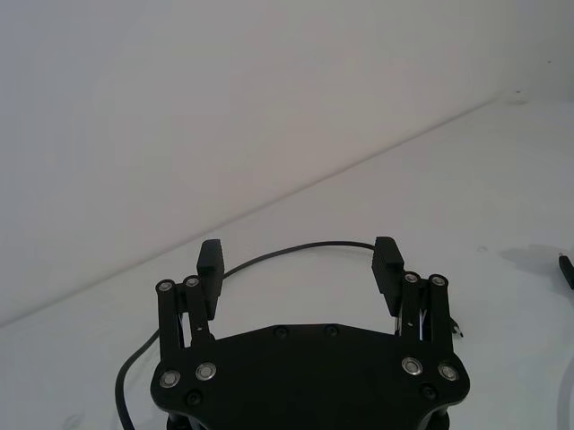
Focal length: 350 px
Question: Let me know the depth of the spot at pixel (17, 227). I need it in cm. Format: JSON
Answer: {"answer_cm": 35.2}

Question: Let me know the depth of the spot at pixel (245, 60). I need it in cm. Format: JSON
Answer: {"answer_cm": 42.4}

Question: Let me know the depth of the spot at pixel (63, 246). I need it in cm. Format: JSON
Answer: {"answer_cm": 38.2}

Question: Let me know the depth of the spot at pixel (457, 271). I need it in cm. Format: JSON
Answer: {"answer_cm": 31.7}

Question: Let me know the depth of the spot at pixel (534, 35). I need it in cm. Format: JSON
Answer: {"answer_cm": 72.2}

